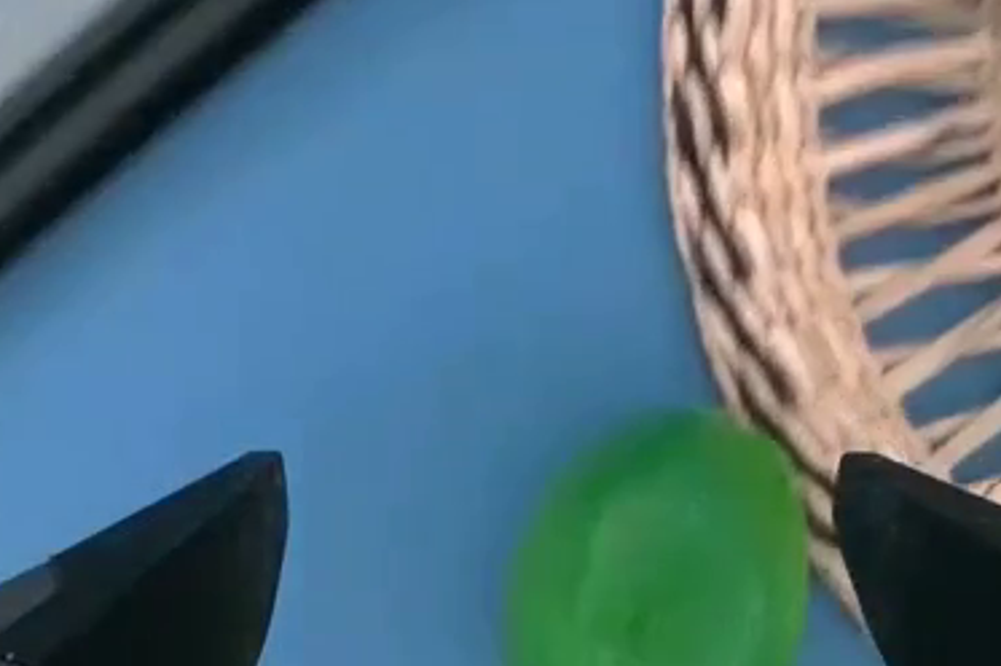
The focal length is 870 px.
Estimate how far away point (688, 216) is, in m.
0.171
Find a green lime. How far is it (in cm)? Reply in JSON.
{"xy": [658, 592], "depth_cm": 15.0}
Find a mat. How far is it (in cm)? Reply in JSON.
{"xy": [905, 320], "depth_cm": 16.9}
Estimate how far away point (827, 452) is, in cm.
16.7
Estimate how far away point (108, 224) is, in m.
0.174
